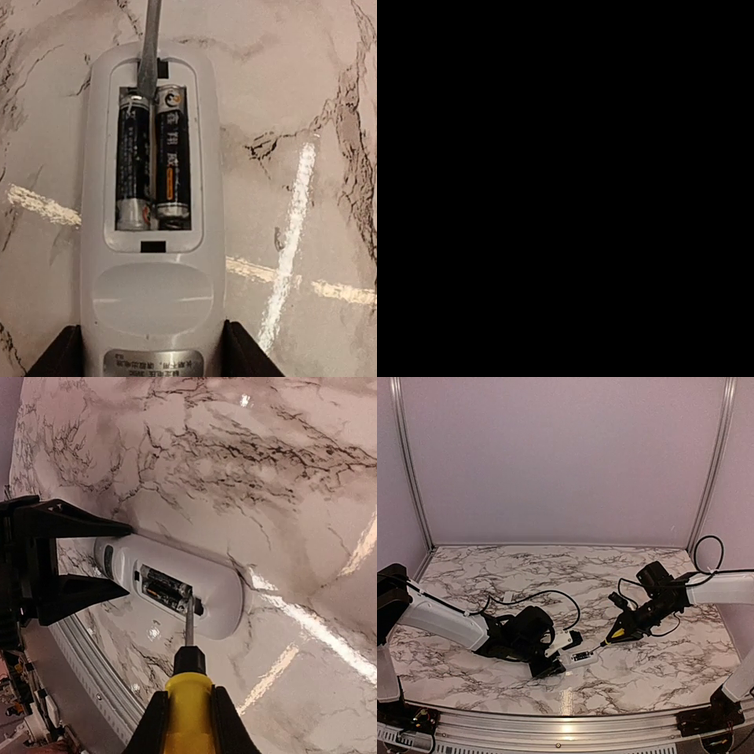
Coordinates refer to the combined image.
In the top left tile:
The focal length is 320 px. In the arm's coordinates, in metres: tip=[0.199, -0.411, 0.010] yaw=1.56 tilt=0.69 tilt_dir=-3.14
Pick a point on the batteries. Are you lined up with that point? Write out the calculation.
Batteries: pixel (171, 156)
Where the gripper would land if lowered straight down: (151, 340)
Gap right in the image ≈ 0.007 m
Gap up in the image ≈ 0.056 m
Image right, in the arm's axes = (cos(yaw), sin(yaw)) = (cos(1.56), sin(1.56)) = (0.011, 1.000)
Image up, in the arm's axes = (-sin(yaw), cos(yaw)) = (-1.000, 0.011)
Move = gap right × image right + gap up × image up = 0.007 × (0.011, 1.000) + 0.056 × (-1.000, 0.011) = (-0.056, 0.008) m
Target = tip + move = (0.199, -0.411) + (-0.056, 0.008) = (0.143, -0.403) m
Distance to move = √((-0.056)² + 0.008²) = 0.057 m
Lined up (within 0.02 m)? 0.057 ≥ 0.02, so no
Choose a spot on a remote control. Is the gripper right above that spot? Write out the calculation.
Remote control: pixel (152, 291)
Where the gripper would land if lowered straight down: (151, 340)
Gap right in the image ≈ 0.001 m
Gap up in the image ≈ 0.018 m
Image right, in the arm's axes = (cos(yaw), sin(yaw)) = (cos(1.56), sin(1.56)) = (0.011, 1.000)
Image up, in the arm's axes = (-sin(yaw), cos(yaw)) = (-1.000, 0.011)
Move = gap right × image right + gap up × image up = 0.001 × (0.011, 1.000) + 0.018 × (-1.000, 0.011) = (-0.018, 0.001) m
Target = tip + move = (0.199, -0.411) + (-0.018, 0.001) = (0.181, -0.410) m
Distance to move = √((-0.018)² + 0.001²) = 0.018 m
Lined up (within 0.02 m)? 0.018 < 0.02, so yes
